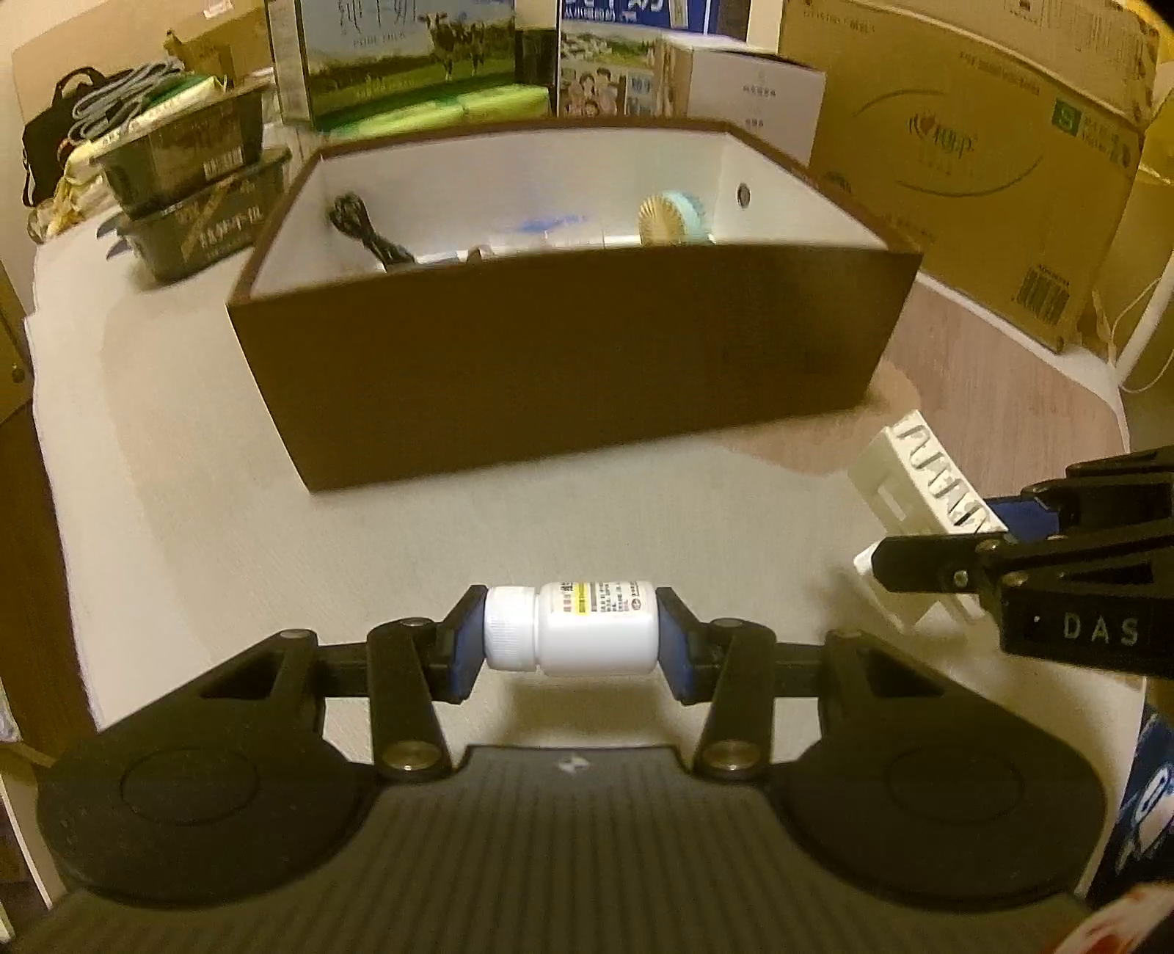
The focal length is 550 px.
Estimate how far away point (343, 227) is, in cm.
37.7
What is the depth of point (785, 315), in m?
0.25
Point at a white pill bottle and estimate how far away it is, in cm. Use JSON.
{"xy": [560, 627], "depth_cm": 13.3}
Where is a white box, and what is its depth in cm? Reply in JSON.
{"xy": [706, 78], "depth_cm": 37.7}
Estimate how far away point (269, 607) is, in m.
0.23
